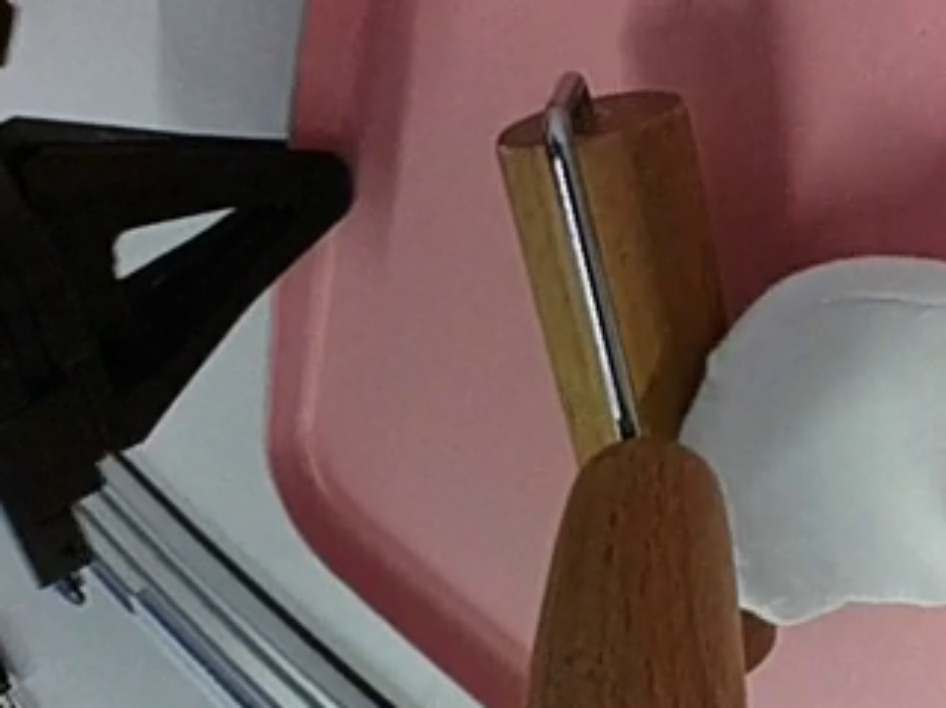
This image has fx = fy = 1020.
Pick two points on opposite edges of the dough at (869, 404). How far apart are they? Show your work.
Real size ≈ 5.7 cm
Endpoints: (832, 266), (923, 606)
Size in the image = √((923 - 832)² + (606 - 266)²) = 352 px
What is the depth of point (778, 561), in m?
0.16
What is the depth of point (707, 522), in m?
0.13
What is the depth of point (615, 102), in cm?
14.9
